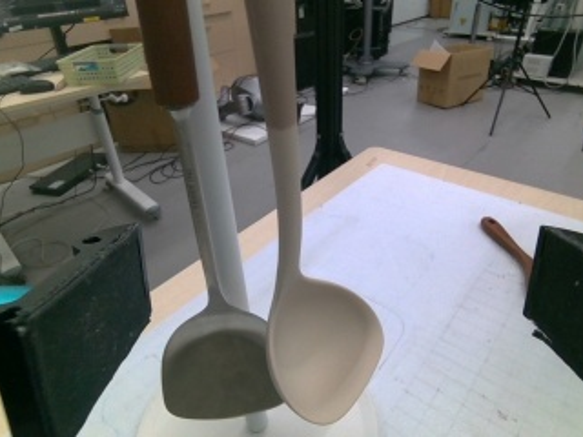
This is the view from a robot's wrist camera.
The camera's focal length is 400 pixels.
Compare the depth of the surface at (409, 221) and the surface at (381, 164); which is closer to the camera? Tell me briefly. Pretty sure it's the surface at (409, 221).
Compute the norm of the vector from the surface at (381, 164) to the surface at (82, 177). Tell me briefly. Straight line: 6.2 feet.
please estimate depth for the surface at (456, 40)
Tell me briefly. It's 15.1 feet away.
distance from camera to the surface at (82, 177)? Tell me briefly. About 7.0 feet from the camera.
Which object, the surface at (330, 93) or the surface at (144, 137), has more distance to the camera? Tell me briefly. The surface at (144, 137), by depth.
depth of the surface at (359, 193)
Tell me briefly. Close to 2.2 feet.
